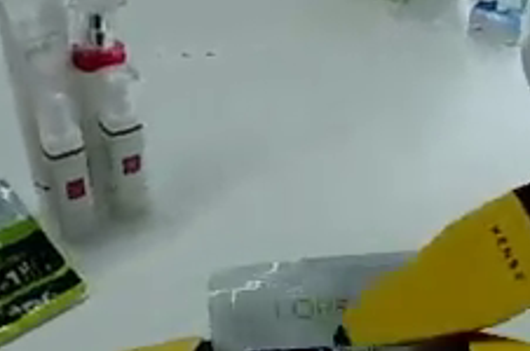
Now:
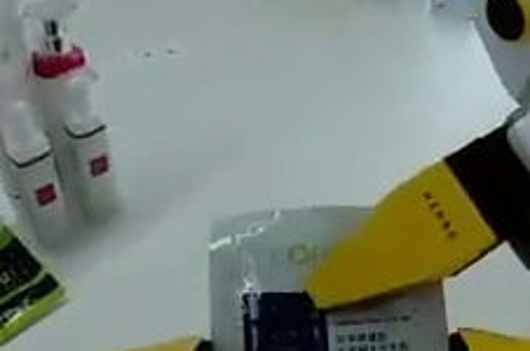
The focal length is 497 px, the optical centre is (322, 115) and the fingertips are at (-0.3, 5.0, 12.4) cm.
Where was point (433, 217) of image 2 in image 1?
[500, 253]
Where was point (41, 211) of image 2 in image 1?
[68, 205]
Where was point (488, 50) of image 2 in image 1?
out of view
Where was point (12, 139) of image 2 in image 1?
[48, 131]
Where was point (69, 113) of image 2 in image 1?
[105, 110]
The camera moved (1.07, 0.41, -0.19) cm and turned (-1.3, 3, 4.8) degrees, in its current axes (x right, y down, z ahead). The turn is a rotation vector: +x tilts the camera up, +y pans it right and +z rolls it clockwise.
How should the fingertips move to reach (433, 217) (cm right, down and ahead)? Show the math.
Same point in image 1: (500, 253)
Lens distortion: too large to triangulate
Estimated depth ≈ 11.8 cm
Right of the camera = (x - centre x) × depth / focal length = (433 - 322) × 11.8 / 497 = 2.6 cm
Down from the camera = (y - centre y) × depth / focal length = (217 - 115) × 11.8 / 497 = 2.4 cm
From the fingertips = (right, down, depth) - fingertips = (2.6, 2.4, 11.8) - (-0.3, 5.0, 12.4) = (2.9, -2.6, -0.6) cm
Between the fingers? no
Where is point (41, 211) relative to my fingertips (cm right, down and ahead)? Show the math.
Same point in image 1: (68, 205)
Lens distortion: too large to triangulate
Estimated depth ≈ 30.5 cm
Right of the camera ≈ -19.8 cm
Down from the camera ≈ 6.8 cm
From the fingertips = (right, down, depth) - fingertips = (-19.8, 6.8, 30.5) - (-0.3, 5.0, 12.4) = (-19.5, 1.8, 18.1) cm
Between the fingers? no
